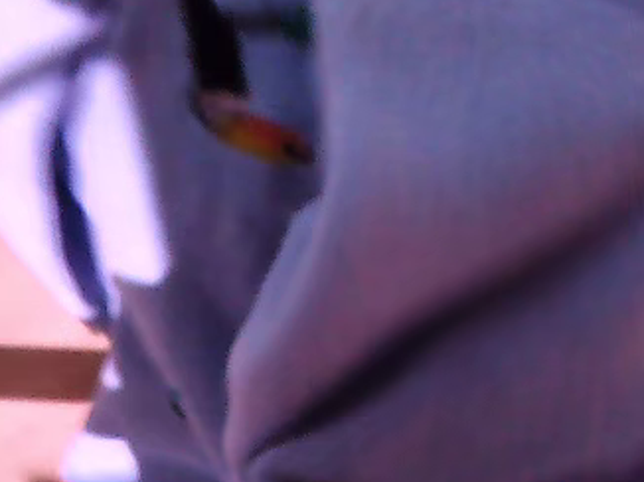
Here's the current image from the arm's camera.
**Camera distance of the spot at pixel (0, 80)?**
179 mm

**Check whether the distance from the camera to the spot at pixel (629, 370) exceeds 78 mm. Yes or no?**
Yes

**how far the spot at pixel (46, 129) from the spot at pixel (629, 370)**
117 mm

**Distance from camera to the spot at pixel (267, 26): does it exceed 100 mm? Yes or no?**
Yes

**What distance separates the spot at pixel (46, 129) from the camera?**
176 mm

**Depth estimate for the spot at pixel (113, 261), please.**
170 mm

**So how far away from us is the spot at pixel (251, 238) in this picture?**
157 mm

